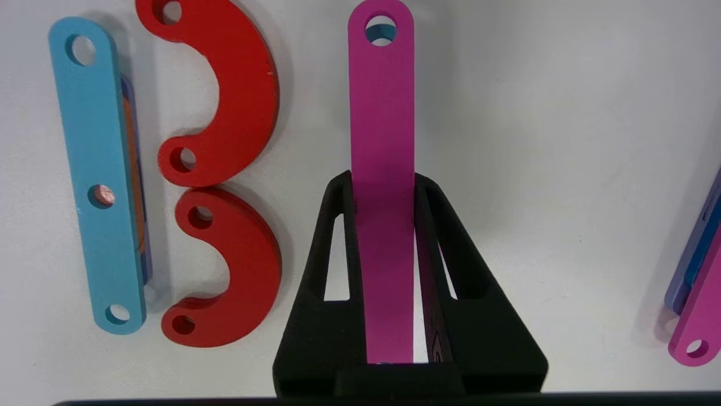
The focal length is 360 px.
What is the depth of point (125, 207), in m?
0.135
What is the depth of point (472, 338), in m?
0.070
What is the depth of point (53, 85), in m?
0.134
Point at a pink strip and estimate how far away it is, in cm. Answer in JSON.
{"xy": [381, 140], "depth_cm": 11.0}
